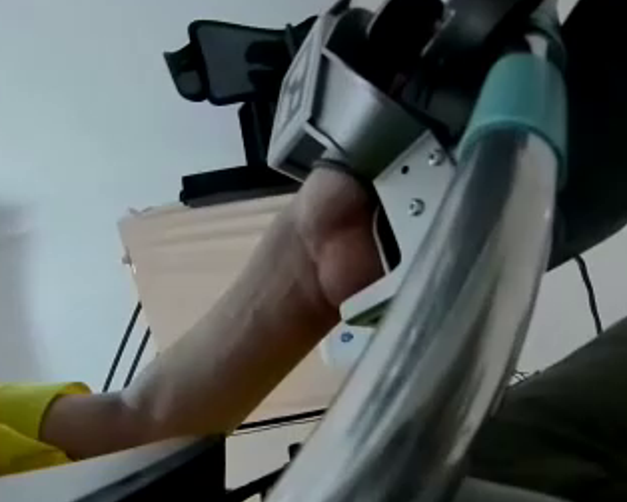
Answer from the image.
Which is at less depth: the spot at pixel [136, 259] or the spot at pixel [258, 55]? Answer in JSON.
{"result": "spot at pixel [258, 55]"}
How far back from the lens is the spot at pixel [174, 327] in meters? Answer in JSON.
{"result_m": 1.78}
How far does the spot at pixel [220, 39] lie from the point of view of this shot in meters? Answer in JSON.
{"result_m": 1.15}
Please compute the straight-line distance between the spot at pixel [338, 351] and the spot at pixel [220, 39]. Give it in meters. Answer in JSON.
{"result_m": 1.60}
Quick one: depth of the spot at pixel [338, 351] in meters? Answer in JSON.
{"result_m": 1.57}
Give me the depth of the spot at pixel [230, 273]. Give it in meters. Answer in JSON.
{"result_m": 1.72}
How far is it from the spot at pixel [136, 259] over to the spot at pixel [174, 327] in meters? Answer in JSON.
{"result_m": 0.51}
